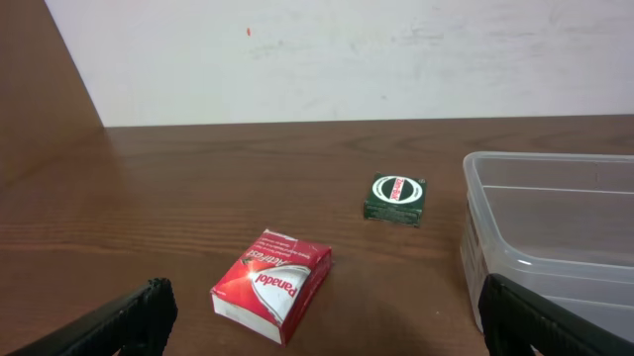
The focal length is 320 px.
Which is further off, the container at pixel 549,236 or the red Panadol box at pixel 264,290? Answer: container
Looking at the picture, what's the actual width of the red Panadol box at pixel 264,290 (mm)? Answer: 72
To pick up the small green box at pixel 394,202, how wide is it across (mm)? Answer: 60
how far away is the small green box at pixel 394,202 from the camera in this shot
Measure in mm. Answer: 351
